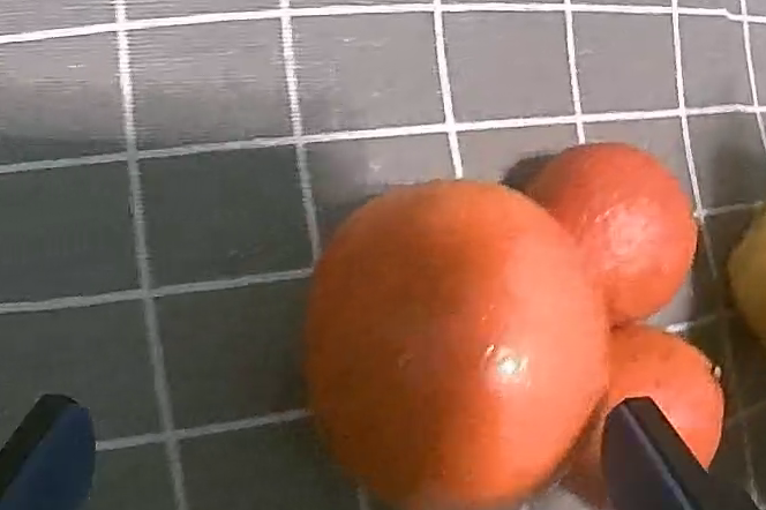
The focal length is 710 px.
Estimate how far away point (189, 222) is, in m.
0.162
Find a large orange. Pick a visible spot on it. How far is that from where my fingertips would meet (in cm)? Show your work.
Where the fingertips would meet: pixel (342, 392), depth ≈ 13.1 cm
Large orange: pixel (453, 332), depth ≈ 10.9 cm
Ahead = object depth - fingertip depth = 10.9 - 13.1 = -2.2 cm
Right of the fingertips ≈ 1.8 cm
Down from the fingertips ≈ -1.5 cm
Total distance = √(ahead² + right² + down²) = √((-2.2)² + 1.8² + (-1.5)²) = 3.2 cm
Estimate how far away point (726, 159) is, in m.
0.208
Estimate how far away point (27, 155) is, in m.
0.153
